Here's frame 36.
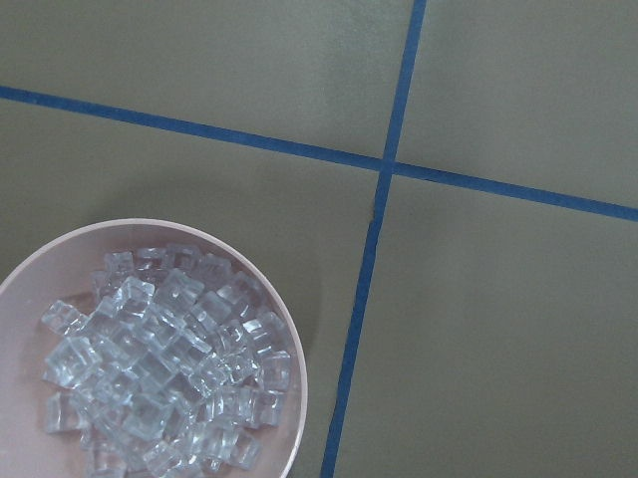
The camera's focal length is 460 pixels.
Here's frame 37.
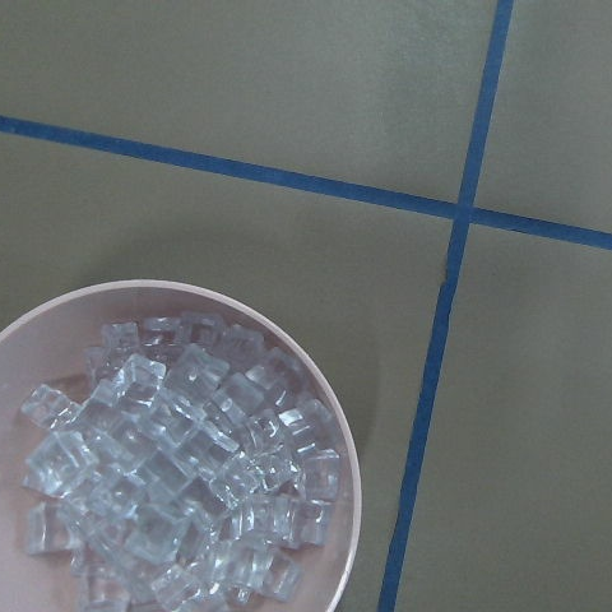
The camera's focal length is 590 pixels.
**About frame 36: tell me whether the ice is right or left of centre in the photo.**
Left

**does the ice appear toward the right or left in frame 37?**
Left

